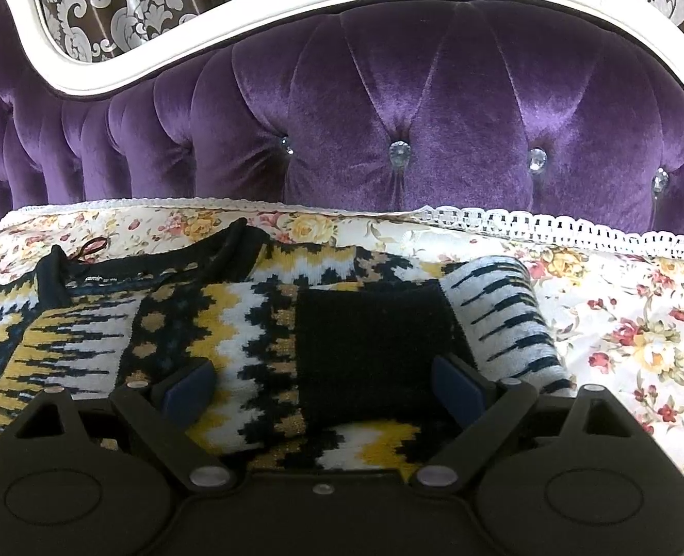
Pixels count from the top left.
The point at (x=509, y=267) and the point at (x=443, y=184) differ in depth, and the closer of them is the point at (x=509, y=267).
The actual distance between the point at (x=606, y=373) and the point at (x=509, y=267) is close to 0.07 metres.
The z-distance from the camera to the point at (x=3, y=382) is 0.14 metres.
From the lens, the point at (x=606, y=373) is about 0.14 metres away.
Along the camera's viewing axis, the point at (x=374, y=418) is 0.12 metres out.
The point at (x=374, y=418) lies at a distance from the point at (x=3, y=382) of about 0.19 metres.
